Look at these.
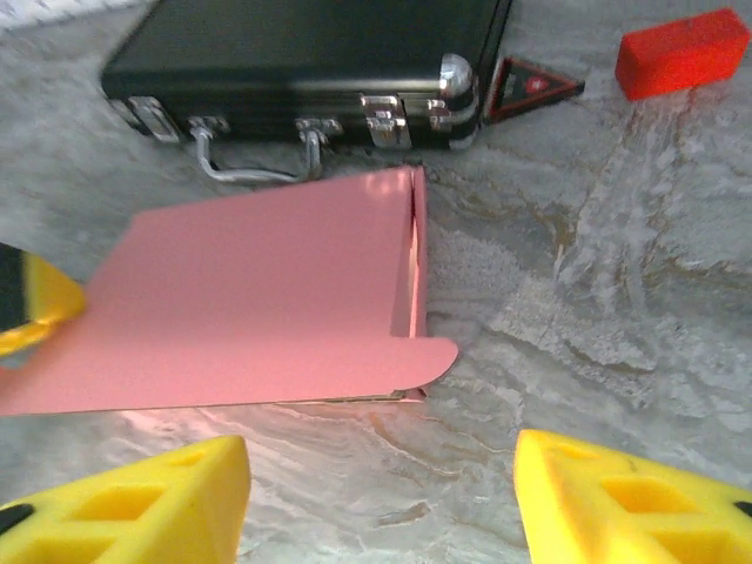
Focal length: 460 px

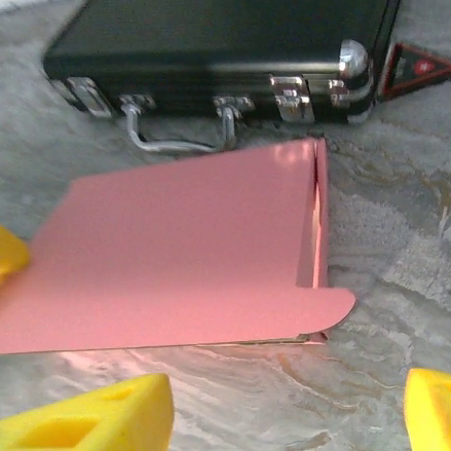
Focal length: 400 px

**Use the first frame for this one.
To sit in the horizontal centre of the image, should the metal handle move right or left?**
right

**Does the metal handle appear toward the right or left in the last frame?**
left

